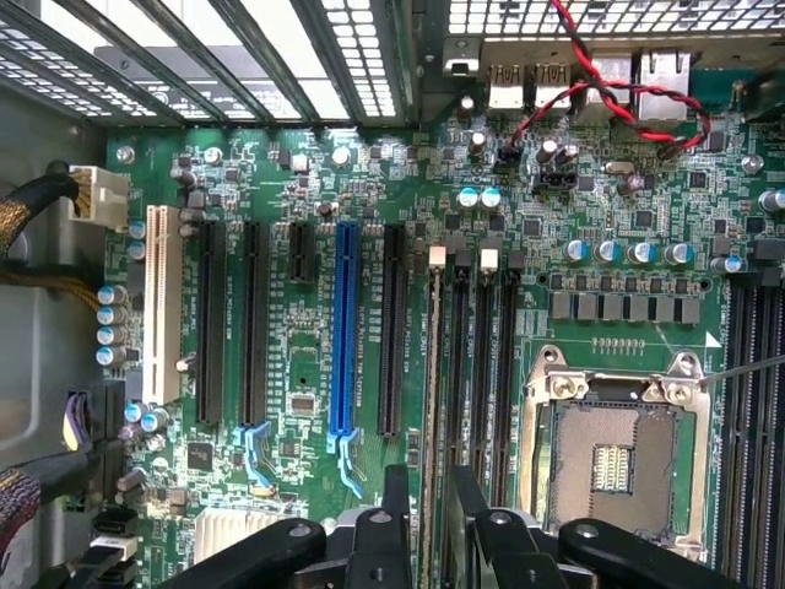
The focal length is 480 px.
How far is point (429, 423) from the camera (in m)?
0.210
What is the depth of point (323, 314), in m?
0.215
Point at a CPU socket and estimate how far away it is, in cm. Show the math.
Pixel: (615, 460)
Edges: (521, 446), (707, 456)
Size in the image = sqrt((707 - 521)^2 + (456 - 446)^2) = 186 px
Real size ≈ 7.7 cm
Depth = focal length * real size / size in the image = 480 * 7.7 / 186 = 19.9 cm
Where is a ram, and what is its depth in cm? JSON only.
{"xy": [431, 368], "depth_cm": 20.9}
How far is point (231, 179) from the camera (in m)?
0.216
